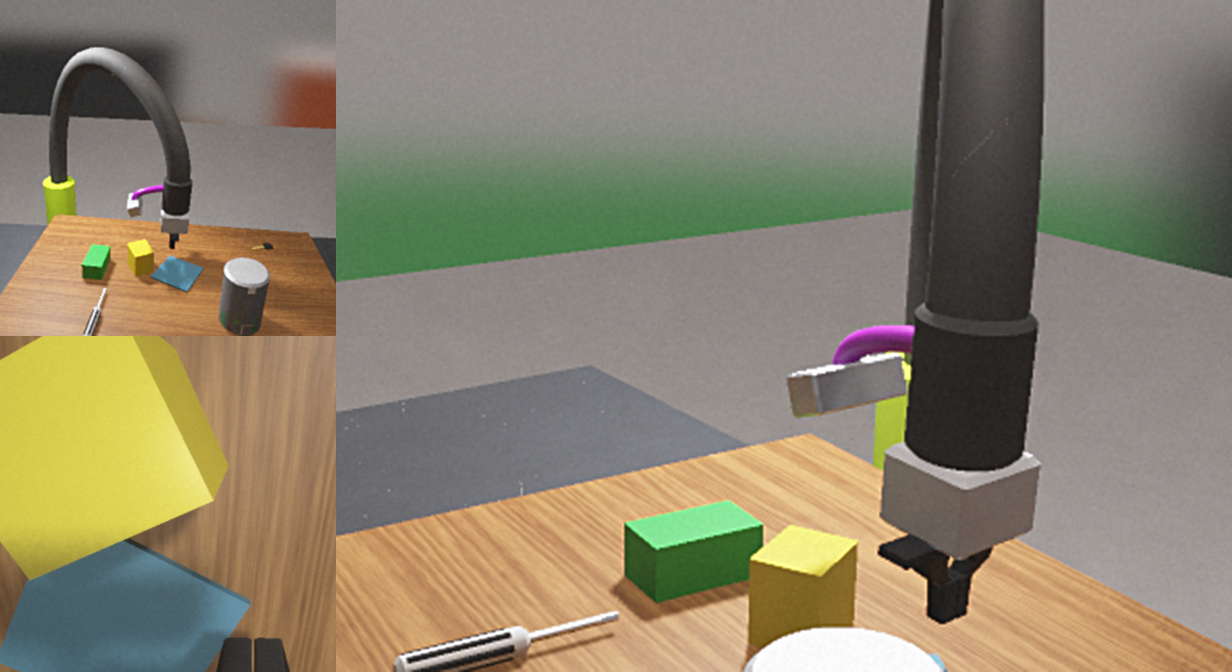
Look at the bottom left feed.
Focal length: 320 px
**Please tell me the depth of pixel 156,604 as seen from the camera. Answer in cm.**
About 13.2 centimeters.

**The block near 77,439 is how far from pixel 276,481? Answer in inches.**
About 2.7 inches.

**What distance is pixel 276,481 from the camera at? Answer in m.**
About 0.111 meters.

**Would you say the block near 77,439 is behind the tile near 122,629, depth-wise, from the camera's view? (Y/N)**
N.

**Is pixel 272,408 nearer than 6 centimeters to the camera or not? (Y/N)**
N.

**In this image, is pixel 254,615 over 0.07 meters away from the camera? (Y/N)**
Y.

